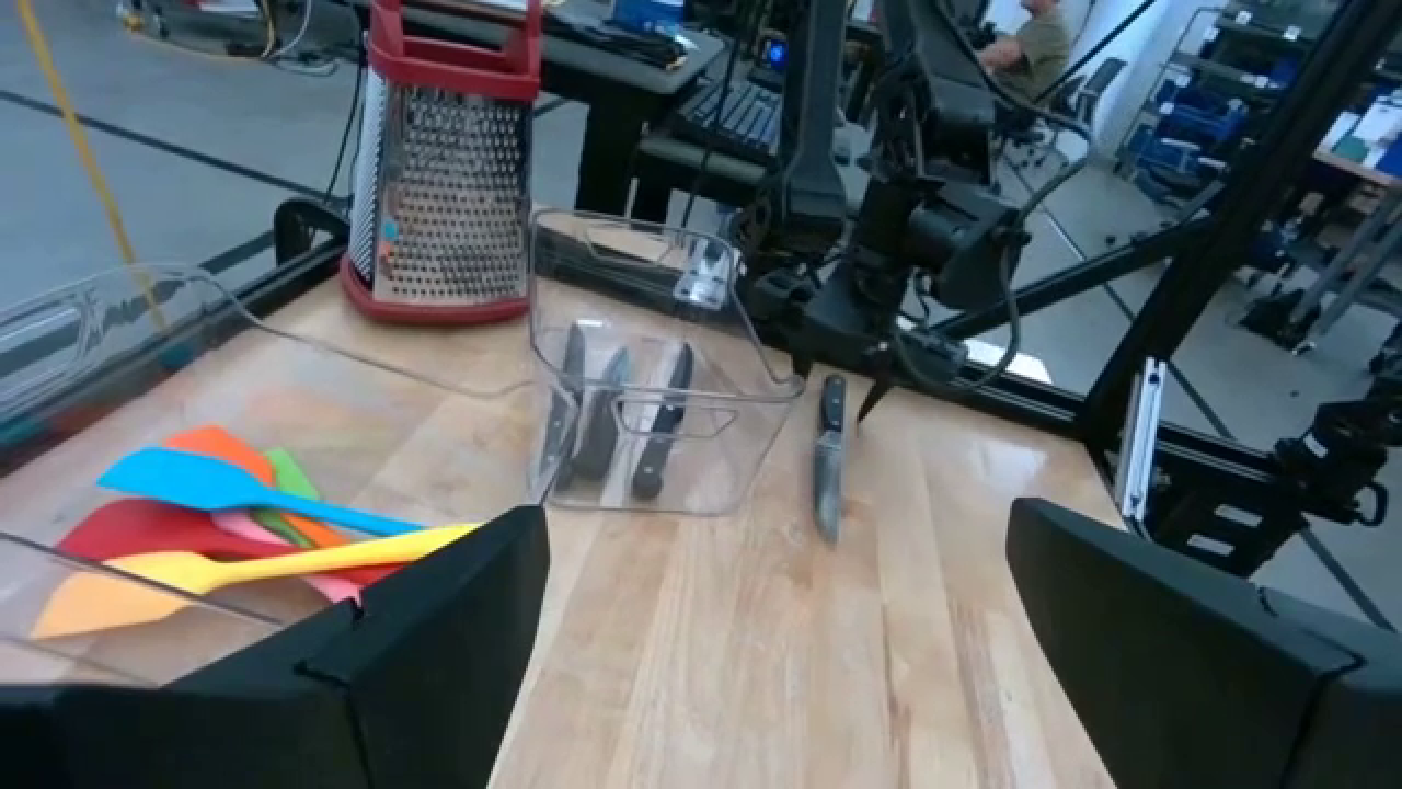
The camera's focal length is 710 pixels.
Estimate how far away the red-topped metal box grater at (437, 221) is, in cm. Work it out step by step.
True span ≈ 20.8 cm
Edge pixels: (432, 320), (447, 42)
Span in pixels = √((447 − 432)² + (320 − 42)²) = 278 px
Depth = focal length × true span / span in pixels = 710 × 20.8 / 278 = 53.1 cm
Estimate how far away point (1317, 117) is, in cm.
53.4
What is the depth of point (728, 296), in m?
0.711
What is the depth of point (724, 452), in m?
0.443
